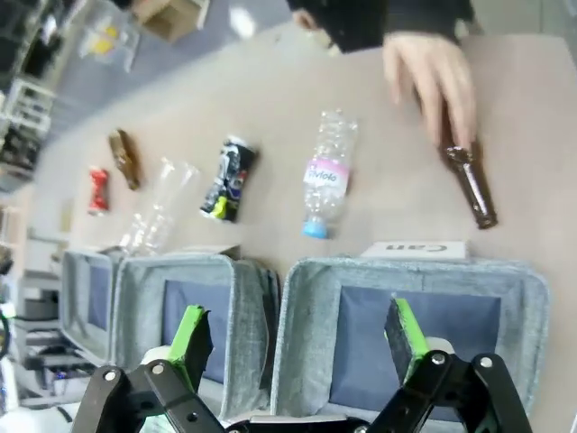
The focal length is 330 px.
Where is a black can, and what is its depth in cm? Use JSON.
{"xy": [229, 179], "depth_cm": 49.2}
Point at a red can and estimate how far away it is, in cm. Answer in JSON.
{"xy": [96, 189], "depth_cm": 72.4}
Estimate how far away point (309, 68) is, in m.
0.495
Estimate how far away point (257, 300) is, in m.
0.415
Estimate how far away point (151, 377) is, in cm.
8.6
